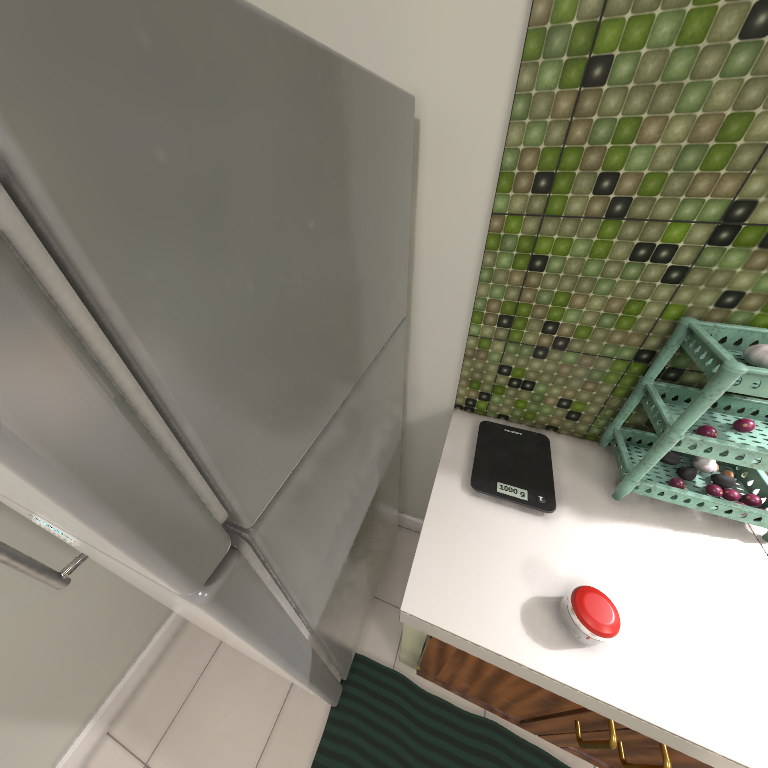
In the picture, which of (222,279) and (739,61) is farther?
(739,61)

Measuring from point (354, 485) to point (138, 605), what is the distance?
36.44 inches

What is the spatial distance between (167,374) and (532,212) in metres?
0.596

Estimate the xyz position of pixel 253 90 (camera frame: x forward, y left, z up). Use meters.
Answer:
(0.189, 0.086, 0.193)

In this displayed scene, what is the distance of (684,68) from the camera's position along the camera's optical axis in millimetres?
368

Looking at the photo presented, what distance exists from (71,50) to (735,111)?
0.675 metres

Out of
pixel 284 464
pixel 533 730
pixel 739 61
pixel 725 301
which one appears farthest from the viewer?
pixel 533 730

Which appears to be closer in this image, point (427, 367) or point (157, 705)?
point (427, 367)

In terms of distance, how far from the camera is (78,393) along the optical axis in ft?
0.450

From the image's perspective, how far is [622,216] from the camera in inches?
18.51

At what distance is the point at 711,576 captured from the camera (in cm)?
49.5

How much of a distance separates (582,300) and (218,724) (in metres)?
1.549

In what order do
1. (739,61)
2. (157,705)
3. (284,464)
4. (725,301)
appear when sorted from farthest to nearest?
(157,705)
(725,301)
(739,61)
(284,464)

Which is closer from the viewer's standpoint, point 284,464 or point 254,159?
point 254,159

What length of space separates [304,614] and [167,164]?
0.591 metres

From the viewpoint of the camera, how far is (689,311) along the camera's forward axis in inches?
20.15

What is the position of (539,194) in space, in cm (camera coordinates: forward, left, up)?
(49.1, -26.6, 32.4)

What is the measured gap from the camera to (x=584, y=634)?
0.413 metres

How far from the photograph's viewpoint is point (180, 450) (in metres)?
0.208

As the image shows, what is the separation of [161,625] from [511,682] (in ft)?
3.725

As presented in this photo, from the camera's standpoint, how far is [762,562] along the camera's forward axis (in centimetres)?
51.1

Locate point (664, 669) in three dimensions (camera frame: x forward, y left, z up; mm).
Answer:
(406, -397, -404)

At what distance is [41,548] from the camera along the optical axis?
64.9 cm
